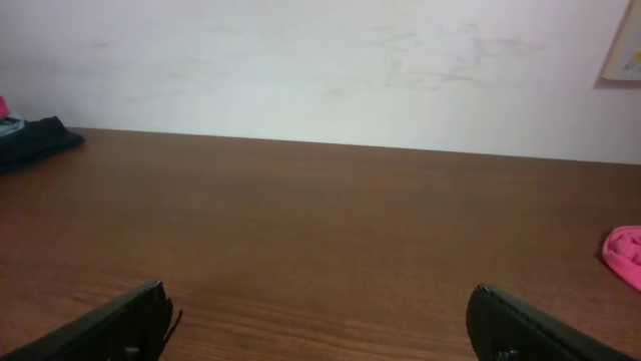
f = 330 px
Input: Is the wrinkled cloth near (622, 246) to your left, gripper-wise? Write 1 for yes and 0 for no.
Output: 0
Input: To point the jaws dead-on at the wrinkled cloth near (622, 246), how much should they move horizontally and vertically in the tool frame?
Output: 13.1 inches right / 5.6 inches down
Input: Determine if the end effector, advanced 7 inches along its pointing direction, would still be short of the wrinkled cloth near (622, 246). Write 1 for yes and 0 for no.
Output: 1
